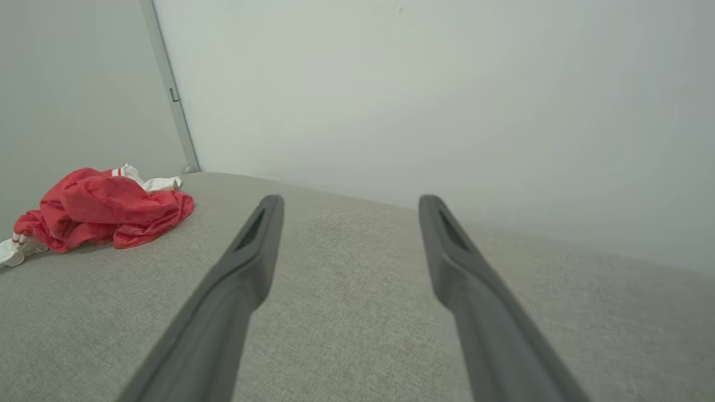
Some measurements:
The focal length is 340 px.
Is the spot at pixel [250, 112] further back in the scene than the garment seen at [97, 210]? yep
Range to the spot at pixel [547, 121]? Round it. Seen from the camera, the spot at pixel [547, 121] lies at a depth of 50 cm.
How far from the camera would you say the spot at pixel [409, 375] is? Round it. The distance from the camera to the spot at pixel [409, 375] is 23 cm.
